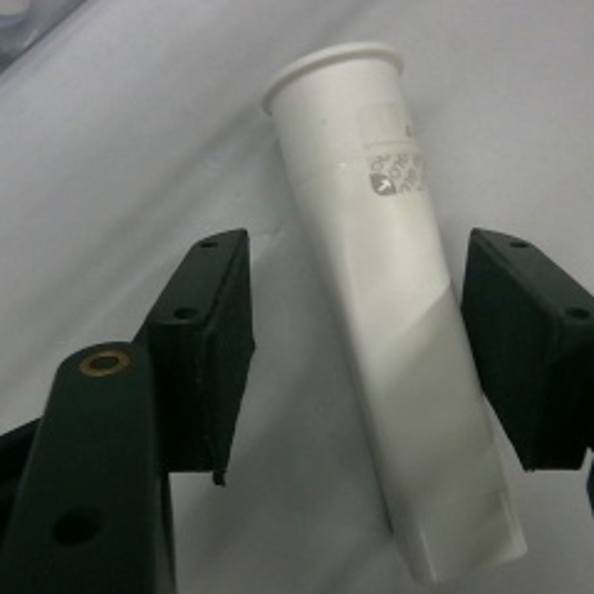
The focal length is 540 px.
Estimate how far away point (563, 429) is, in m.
0.076
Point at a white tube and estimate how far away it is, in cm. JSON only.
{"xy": [335, 102], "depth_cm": 9.0}
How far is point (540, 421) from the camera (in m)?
0.075
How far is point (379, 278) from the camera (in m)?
0.090
